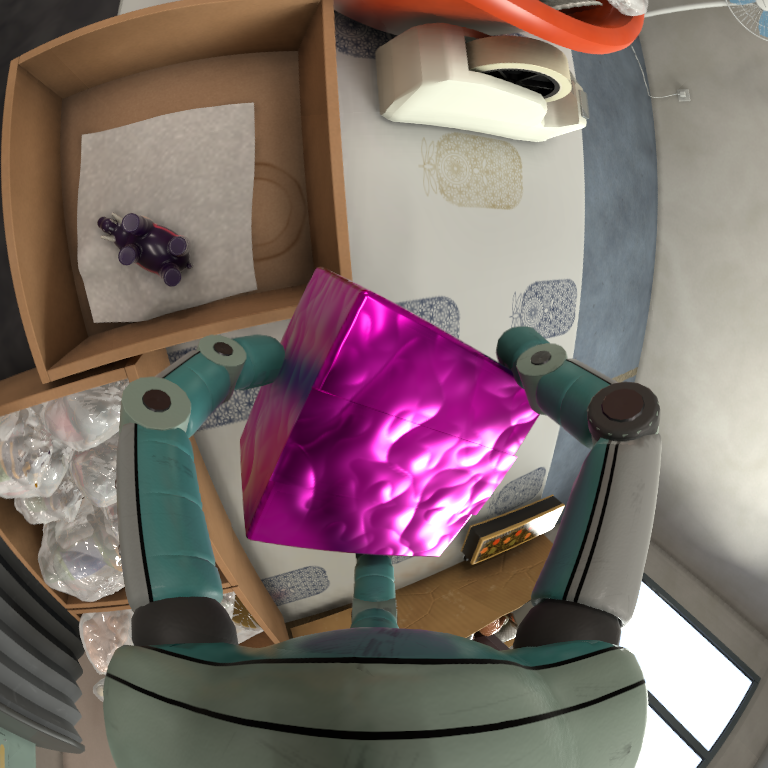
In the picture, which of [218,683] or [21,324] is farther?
[21,324]

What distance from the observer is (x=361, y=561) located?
0.138m

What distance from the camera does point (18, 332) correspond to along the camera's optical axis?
165 mm

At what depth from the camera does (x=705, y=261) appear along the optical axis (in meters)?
1.328

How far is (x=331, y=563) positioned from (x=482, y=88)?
504mm

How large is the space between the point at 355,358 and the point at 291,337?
0.149 feet

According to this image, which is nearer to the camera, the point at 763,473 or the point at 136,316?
the point at 136,316

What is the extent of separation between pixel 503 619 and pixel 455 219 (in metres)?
0.569

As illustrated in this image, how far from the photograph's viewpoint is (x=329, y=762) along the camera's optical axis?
0.045 feet

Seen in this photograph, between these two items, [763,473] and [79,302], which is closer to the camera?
[79,302]

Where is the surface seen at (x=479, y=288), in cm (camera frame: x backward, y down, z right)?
(-32.4, -9.4, 9.4)

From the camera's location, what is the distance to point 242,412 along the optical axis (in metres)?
0.277

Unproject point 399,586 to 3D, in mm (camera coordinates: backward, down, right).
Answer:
(-480, 318, 24)

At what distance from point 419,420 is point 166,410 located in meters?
0.068

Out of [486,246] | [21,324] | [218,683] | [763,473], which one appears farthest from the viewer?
[763,473]

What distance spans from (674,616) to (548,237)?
270.3 cm

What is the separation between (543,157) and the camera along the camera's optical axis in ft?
0.955

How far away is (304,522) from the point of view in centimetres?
10.1

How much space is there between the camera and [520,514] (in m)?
0.492

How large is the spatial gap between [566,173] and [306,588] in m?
0.611

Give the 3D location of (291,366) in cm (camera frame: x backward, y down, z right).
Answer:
(-10.7, -0.6, -2.9)

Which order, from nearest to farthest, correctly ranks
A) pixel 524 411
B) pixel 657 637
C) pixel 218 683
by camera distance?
pixel 218 683 < pixel 524 411 < pixel 657 637

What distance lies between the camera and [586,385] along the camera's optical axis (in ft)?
0.251
